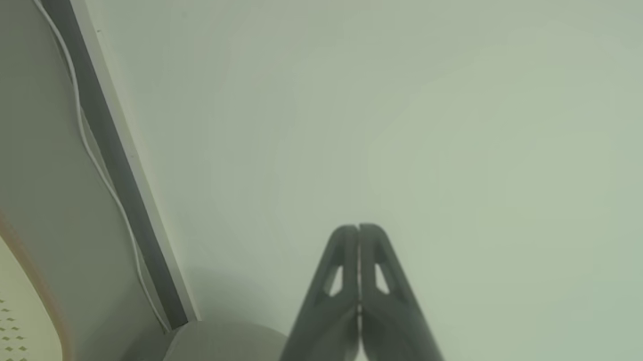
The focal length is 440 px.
What's the camera's distance to the point at (500,155)?
a) 72.2 cm
b) 33.2 cm
c) 15.2 cm
Answer: a
how far away is the point at (252,300) from the camera in this shot
a) 203.4 cm
b) 97.1 cm
c) 22.1 cm
d) 46.3 cm
Answer: b
Compute the norm of the vector from the point at (459,332) to the point at (160,101).
a) 75.5 cm
b) 39.0 cm
c) 283.1 cm
d) 146.2 cm
Answer: a
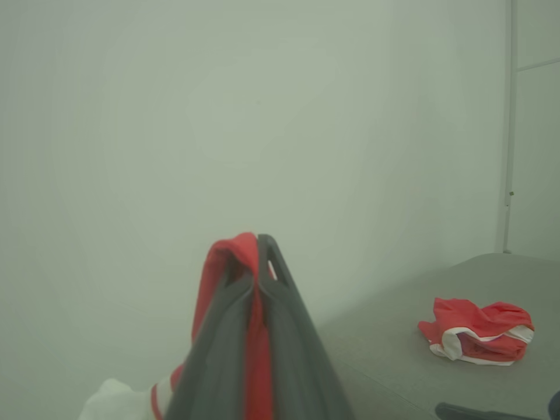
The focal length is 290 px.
What's the camera's distance to the point at (28,354)?
a) 46.3 cm
b) 5.4 cm
c) 22.6 cm
d) 11.0 cm
Answer: a
how far away is the point at (107,183) from the camera in this shot
a) 105.8 cm
b) 52.3 cm
Answer: b
Compute the norm of the vector from the point at (133,185) to the point at (533,245).
a) 301.5 cm
b) 614.7 cm
c) 147.9 cm
Answer: c
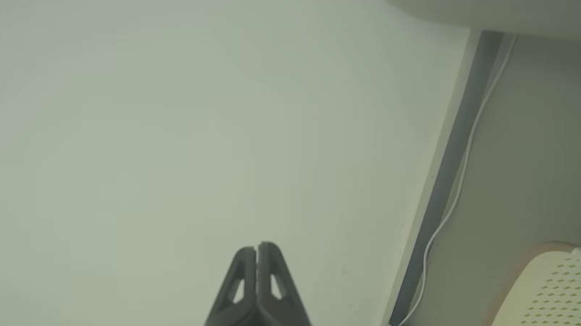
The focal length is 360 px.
What's the camera's distance to the point at (408,105)?
a) 76.5 cm
b) 151.7 cm
c) 38.6 cm
Answer: a
how far away is the point at (566,135) from the camera in this shot
a) 57.8 cm
b) 32.1 cm
c) 17.8 cm
d) 104.2 cm
Answer: a
Compute the norm of the vector from the point at (50,240) to the point at (145,155).
a) 16.4 cm
b) 29.1 cm
Answer: b
